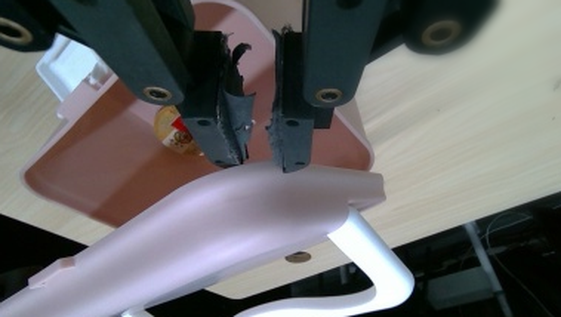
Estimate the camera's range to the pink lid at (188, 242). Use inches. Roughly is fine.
4 inches
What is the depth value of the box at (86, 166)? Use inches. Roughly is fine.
11 inches
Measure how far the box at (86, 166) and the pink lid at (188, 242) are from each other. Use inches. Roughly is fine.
9 inches
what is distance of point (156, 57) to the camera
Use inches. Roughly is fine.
2 inches
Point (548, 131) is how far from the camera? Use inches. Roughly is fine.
14 inches
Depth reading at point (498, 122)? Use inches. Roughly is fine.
14 inches
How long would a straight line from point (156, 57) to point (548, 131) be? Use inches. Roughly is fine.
18 inches
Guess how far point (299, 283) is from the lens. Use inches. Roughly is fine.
91 inches
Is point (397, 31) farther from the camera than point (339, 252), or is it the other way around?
Point (339, 252)
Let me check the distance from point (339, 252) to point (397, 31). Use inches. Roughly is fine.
22 inches
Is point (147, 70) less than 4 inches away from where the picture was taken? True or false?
True
